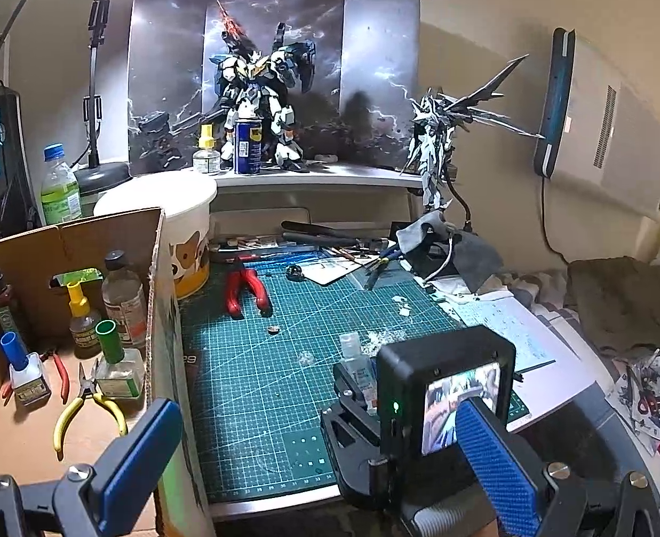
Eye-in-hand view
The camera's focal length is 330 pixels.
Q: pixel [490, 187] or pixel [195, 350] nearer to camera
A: Pixel [195, 350]
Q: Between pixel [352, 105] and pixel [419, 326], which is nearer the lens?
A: Pixel [419, 326]
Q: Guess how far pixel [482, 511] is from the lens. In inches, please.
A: 5.3 inches
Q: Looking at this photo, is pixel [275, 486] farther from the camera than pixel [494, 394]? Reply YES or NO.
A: YES
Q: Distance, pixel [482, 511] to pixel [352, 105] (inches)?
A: 27.0 inches
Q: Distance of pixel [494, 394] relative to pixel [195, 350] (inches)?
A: 12.4 inches
